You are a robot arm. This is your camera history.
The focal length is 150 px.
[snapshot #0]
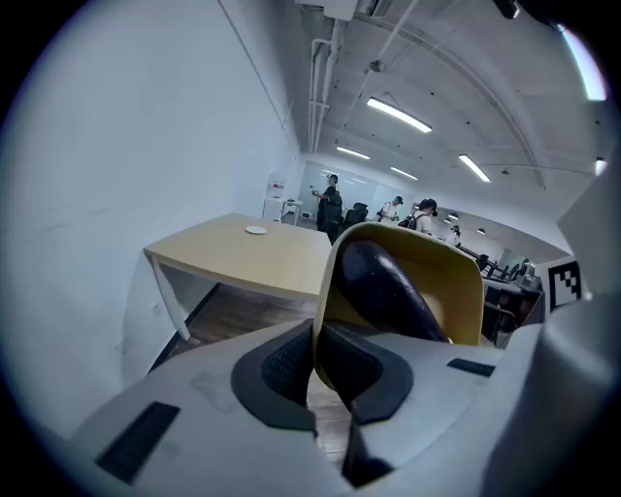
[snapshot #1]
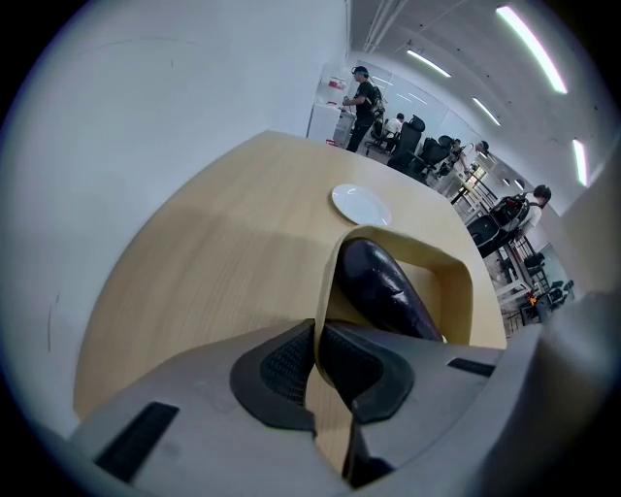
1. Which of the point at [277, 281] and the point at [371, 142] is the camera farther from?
The point at [371, 142]
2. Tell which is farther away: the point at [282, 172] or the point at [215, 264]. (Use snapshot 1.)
The point at [282, 172]
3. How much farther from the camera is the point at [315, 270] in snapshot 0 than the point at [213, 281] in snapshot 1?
0.55 meters
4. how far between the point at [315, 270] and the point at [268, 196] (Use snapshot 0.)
Around 2.09 meters
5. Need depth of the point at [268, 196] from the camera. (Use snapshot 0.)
Around 2.38 meters
